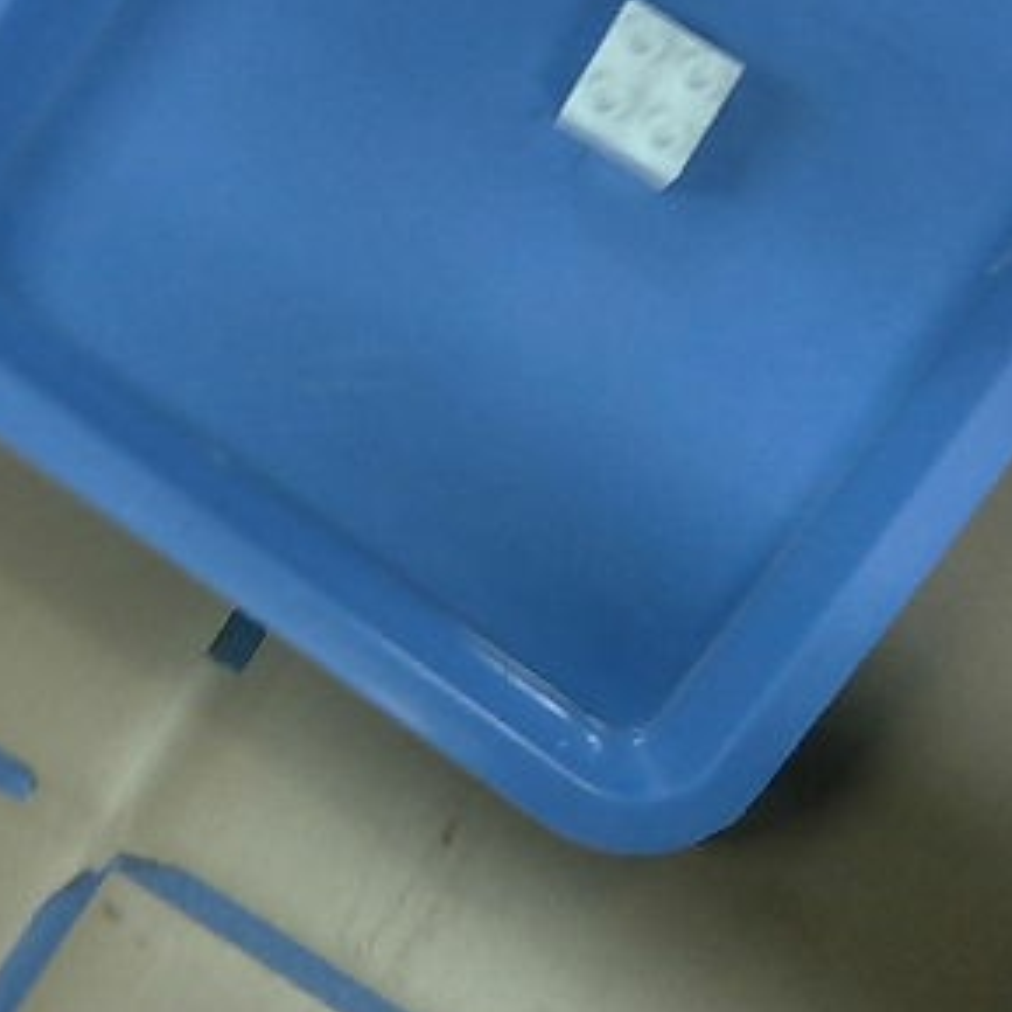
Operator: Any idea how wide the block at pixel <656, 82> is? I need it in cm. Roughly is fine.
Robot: 3 cm.
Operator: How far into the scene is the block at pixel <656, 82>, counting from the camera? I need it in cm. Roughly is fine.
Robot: 39 cm.
